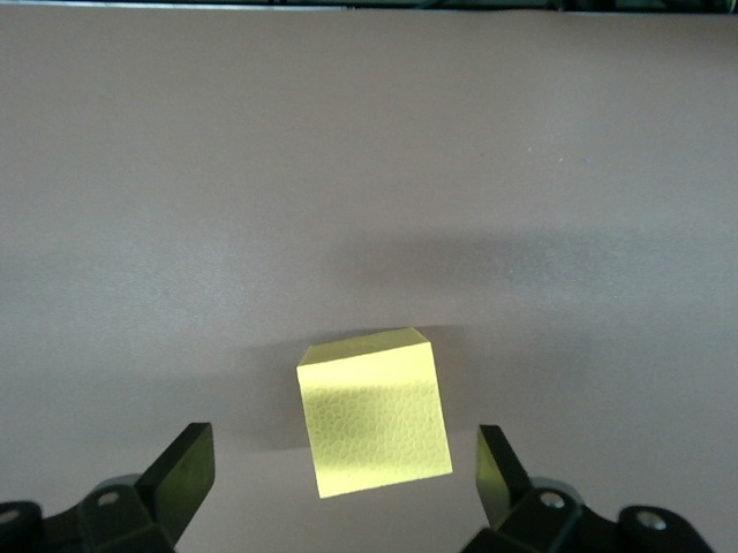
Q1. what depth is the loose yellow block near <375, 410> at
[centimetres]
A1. Looks like 19.7 centimetres.

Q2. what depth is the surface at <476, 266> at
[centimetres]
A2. Looks like 26.2 centimetres.

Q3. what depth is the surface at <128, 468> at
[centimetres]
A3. Looks like 25.5 centimetres.

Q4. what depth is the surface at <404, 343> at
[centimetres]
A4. Looks like 20.7 centimetres.

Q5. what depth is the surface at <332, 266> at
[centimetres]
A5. Looks like 25.8 centimetres.

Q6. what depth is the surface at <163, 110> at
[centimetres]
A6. Looks like 25.3 centimetres.

